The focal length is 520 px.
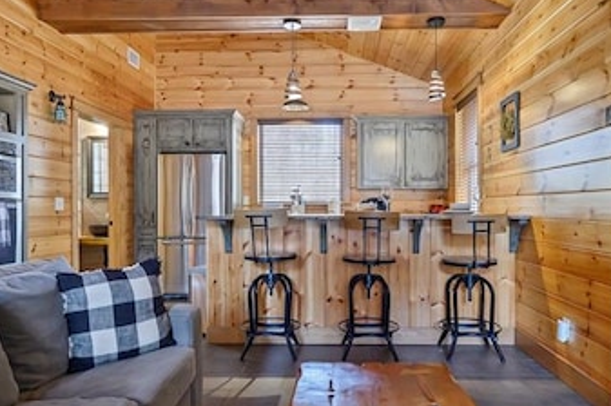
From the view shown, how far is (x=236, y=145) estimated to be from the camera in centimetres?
678

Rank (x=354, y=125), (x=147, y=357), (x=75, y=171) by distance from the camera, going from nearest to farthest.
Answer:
(x=147, y=357), (x=75, y=171), (x=354, y=125)

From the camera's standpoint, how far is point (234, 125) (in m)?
6.75

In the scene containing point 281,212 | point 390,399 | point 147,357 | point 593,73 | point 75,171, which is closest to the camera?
point 390,399

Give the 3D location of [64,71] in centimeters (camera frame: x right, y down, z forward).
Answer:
(-229, -123, 524)

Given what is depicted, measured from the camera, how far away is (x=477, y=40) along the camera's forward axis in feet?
17.5

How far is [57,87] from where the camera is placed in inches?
200

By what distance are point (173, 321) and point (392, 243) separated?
2.37m

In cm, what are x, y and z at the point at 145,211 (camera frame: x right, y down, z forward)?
(-196, 12, 660)

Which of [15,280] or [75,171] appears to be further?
[75,171]

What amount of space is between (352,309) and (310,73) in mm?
4148

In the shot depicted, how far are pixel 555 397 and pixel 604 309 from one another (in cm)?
63

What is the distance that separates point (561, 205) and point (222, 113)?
4.36 meters

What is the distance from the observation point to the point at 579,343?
3.10 metres

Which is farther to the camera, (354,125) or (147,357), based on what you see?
(354,125)

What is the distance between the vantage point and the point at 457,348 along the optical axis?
418 centimetres

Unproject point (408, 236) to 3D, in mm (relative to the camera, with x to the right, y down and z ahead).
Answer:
(899, 301, 4476)

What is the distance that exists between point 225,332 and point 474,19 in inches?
136

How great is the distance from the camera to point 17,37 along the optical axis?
4500 mm

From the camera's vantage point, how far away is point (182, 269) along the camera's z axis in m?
6.40

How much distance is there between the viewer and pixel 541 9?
382cm

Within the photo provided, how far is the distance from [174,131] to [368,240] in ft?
11.0

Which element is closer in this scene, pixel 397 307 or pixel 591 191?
pixel 591 191
